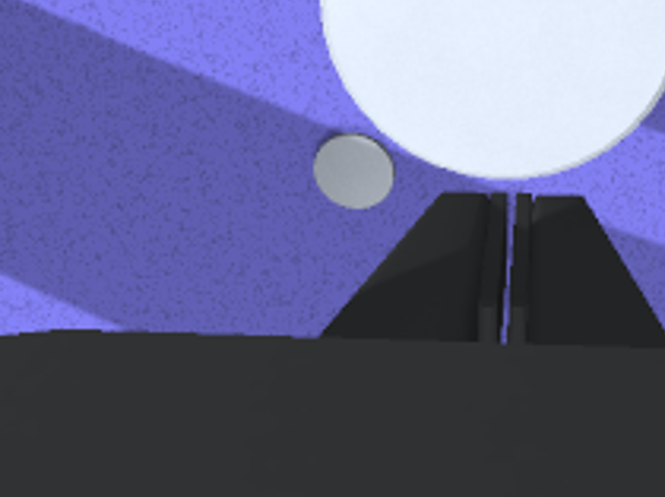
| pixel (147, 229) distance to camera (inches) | 11.4 |
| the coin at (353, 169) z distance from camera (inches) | 10.4 |
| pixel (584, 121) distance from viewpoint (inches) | 6.7 |
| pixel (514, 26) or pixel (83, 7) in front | pixel (514, 26) |
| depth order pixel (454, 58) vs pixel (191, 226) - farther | pixel (191, 226) |
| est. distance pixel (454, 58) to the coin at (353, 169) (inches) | 3.8 |
